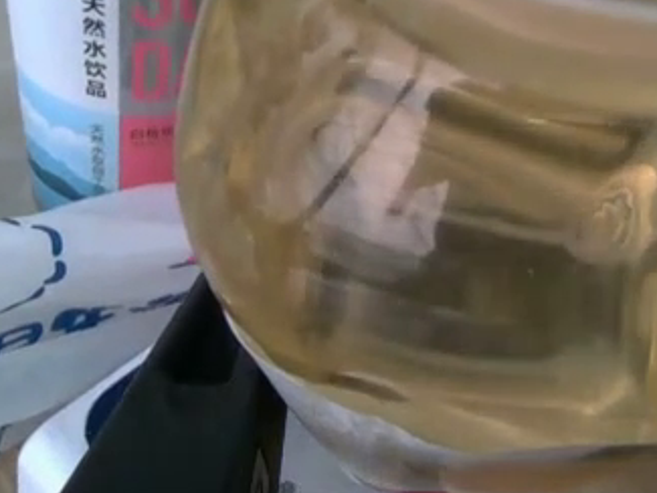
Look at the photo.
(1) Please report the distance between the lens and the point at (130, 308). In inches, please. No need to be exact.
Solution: I'd say 8 inches.
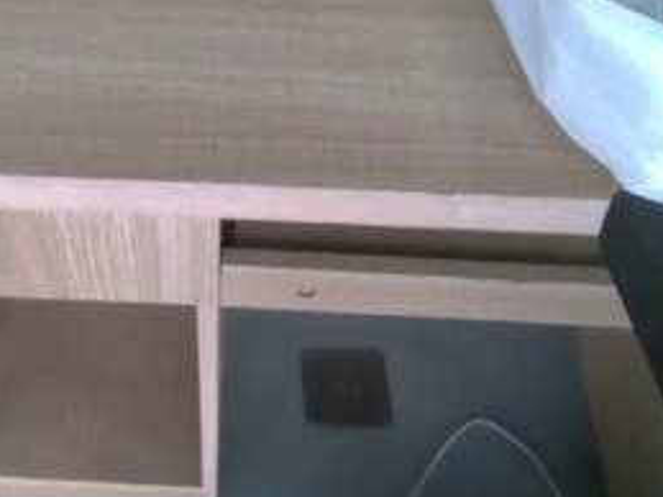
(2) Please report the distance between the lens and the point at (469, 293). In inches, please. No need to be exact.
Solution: I'd say 21 inches.
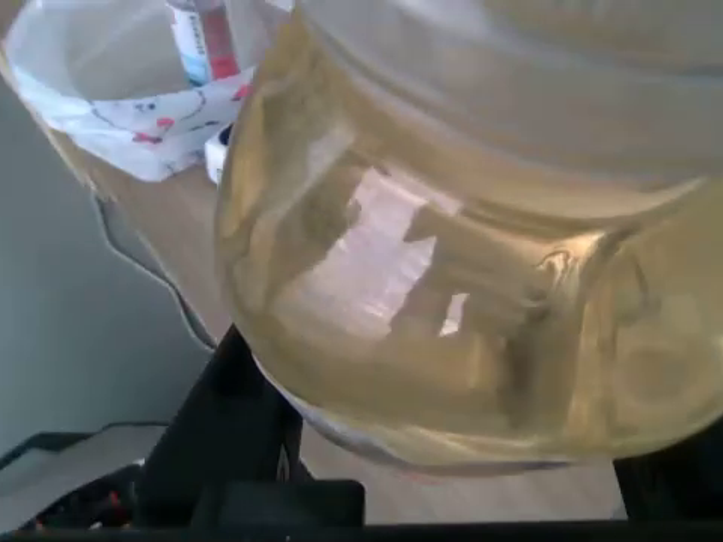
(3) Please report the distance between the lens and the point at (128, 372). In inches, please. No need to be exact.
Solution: I'd say 44 inches.
